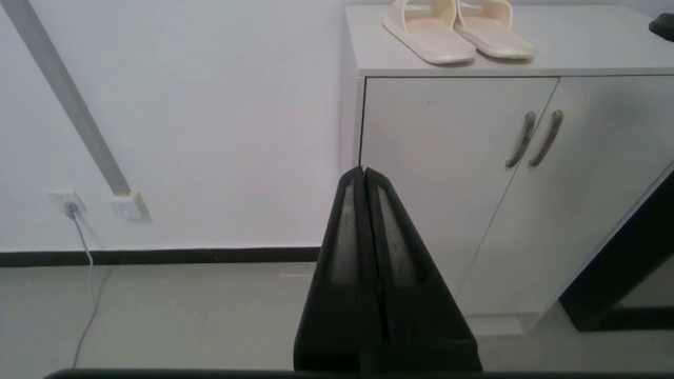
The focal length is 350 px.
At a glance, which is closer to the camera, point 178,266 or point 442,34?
point 442,34

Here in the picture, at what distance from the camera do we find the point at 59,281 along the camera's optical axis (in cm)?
90.9

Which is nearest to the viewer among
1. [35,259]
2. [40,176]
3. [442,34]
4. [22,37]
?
[442,34]

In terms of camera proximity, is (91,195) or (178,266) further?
(178,266)

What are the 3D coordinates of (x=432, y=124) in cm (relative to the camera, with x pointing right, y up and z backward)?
(11.7, 8.1, -40.4)

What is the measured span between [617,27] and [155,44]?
70.5 centimetres

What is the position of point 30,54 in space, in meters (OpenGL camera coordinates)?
(-0.504, 0.233, -0.571)

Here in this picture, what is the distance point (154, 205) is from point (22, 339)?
17.54 inches

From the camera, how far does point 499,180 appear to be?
0.473 meters

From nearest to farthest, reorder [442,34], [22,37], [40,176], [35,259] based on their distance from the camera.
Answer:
[442,34], [22,37], [40,176], [35,259]

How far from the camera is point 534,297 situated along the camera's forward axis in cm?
70.0

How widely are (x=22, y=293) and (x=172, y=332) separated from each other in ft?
1.388

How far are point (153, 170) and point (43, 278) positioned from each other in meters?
0.502

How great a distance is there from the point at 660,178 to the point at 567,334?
549 mm

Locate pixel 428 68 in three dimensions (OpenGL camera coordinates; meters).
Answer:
(0.100, 0.131, -0.359)

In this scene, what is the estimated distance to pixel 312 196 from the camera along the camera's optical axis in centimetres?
81.2

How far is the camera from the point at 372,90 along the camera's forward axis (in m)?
0.369

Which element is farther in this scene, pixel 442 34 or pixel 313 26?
pixel 313 26

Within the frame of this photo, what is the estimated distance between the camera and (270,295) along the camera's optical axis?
90.3 cm

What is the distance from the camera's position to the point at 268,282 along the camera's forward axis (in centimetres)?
92.6

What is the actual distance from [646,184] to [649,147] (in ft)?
0.239

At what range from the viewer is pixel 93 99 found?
24.81 inches

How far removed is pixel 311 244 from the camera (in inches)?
36.73
